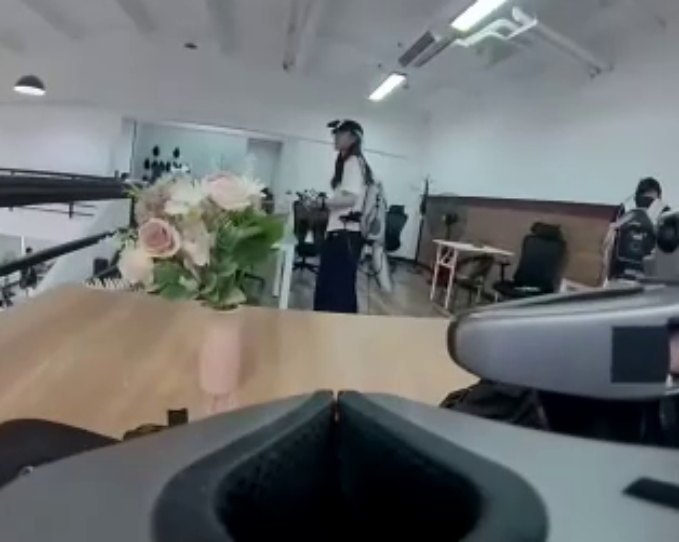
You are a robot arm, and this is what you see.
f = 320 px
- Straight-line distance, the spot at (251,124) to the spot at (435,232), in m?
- Around 3.556 metres, point to point.
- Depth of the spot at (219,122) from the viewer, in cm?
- 487.9 centimetres.
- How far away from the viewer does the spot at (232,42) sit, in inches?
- Around 171.9 inches.
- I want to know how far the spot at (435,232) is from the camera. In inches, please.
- The camera is 203.4 inches from the spot at (435,232).
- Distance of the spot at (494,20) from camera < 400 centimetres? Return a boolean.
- true
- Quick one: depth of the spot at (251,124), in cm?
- 500.3 centimetres.
